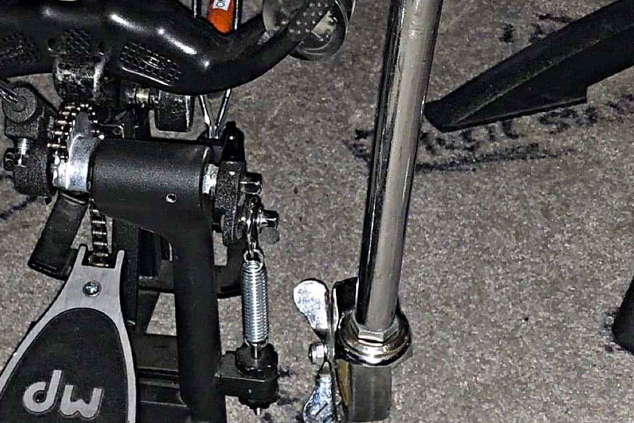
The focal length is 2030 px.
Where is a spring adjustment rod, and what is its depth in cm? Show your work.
Location: (255, 299)
Edges: (253, 247), (256, 349)
Apparent size = √((256 − 253)² + (349 − 247)²) = 102 px
Physical size ≈ 4.1 cm
Depth = focal length × physical size / apparent size = 2030 × 4.1 / 102 = 81.6 cm
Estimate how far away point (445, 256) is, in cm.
96.7
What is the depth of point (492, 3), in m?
1.093
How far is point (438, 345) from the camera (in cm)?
93.0
